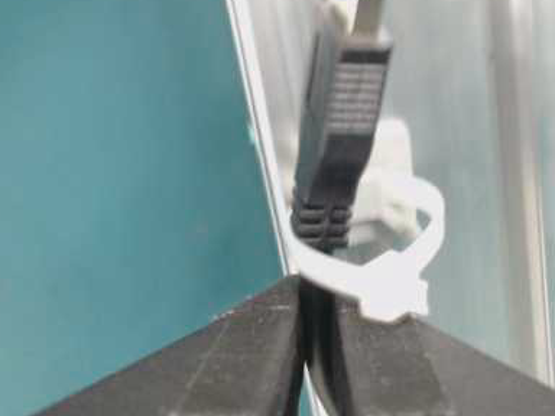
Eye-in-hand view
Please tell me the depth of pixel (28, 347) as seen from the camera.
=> 20.8 centimeters
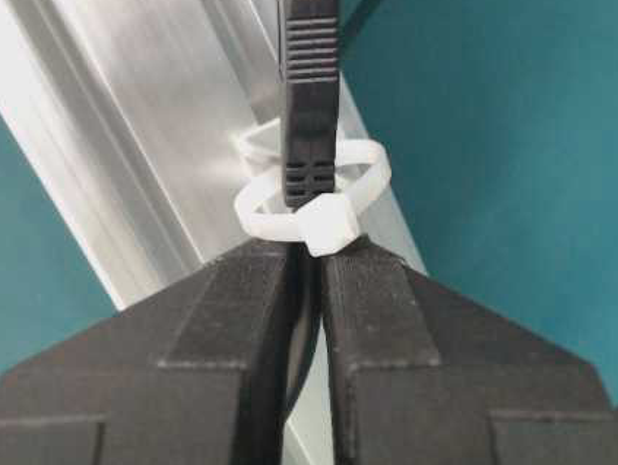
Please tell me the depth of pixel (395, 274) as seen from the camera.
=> 12.3 centimeters
